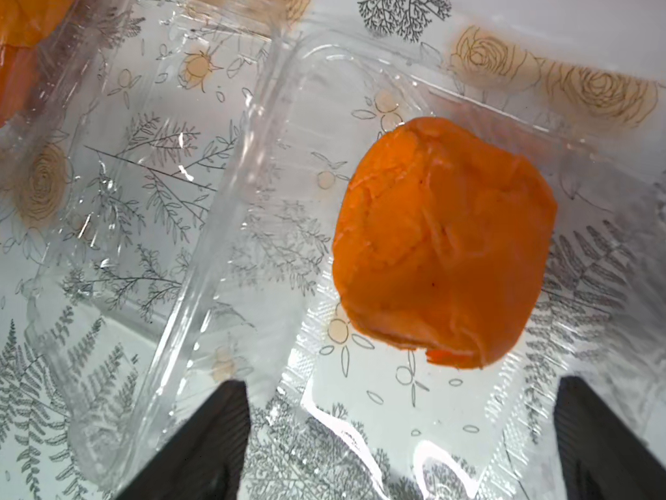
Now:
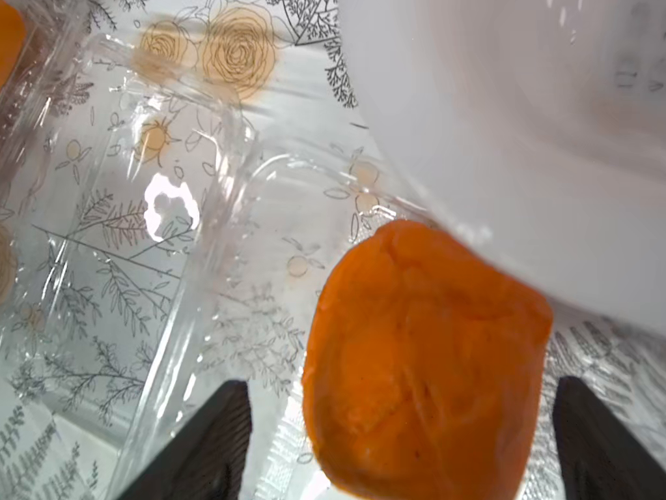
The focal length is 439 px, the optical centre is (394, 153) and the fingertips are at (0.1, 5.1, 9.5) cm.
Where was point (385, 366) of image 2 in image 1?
[408, 213]
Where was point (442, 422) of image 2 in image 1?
[456, 255]
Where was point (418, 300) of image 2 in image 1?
[438, 169]
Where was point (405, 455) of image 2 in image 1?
[424, 285]
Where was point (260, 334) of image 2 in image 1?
[290, 240]
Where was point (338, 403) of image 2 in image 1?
[365, 249]
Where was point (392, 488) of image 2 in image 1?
[411, 314]
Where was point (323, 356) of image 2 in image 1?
[353, 220]
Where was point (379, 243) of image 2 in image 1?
[405, 127]
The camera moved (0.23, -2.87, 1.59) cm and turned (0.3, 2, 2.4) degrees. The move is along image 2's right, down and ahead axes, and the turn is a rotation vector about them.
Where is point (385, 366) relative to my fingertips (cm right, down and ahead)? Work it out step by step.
In image 1: (408, 213)
Lens distortion: small
Without the rotation = (408, 213) rotated by (-0.3, -2, -2.4) degrees = (395, 215)
Shift in y = 215 − 366 = -151 px
Pixels from centre = 215 − 153 = 62 px
Depth = (focal length × move down − pixels from centre × move ahead) / shift = (439 × (-2.87) − 62 × 1.59) / (-151) = (-1259.93 − 98.58) / (-151) = -1358.51 / (-151) = 9.0 cm
Right of the camera ≈ -0.2 cm
Down from the camera ≈ 4.1 cm
From the fingertips = (right, down, depth) − fingertips = (-0.2, 4.1, 9.0) − (0.1, 5.1, 9.5) = (-0.3, -1.0, -0.5) cm
Is that point where the fingertips would close? maybe
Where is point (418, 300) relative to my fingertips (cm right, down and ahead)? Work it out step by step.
In image 1: (438, 169)
Lens distortion: small
Without the rotation = (438, 169) rotated by (-0.3, -2, -2.4) degrees = (423, 170)
Shift in y = 170 − 300 = -130 px
Pixels from centre = 170 − 153 = 17 px
Depth = (focal length × move down − pixels from centre × move ahead) / shift = (439 × (-2.87) − 17 × 1.59) / (-130) = (-1259.93 − 27.03) / (-130) = -1286.96 / (-130) = 9.9 cm
Right of the camera ≈ 0.5 cm
Down from the camera ≈ 3.1 cm
From the fingertips = (right, down, depth) − fingertips = (0.5, 3.1, 9.9) − (0.1, 5.1, 9.5) = (0.4, -2.0, 0.4) cm
Is that point where the fingertips would close? maybe
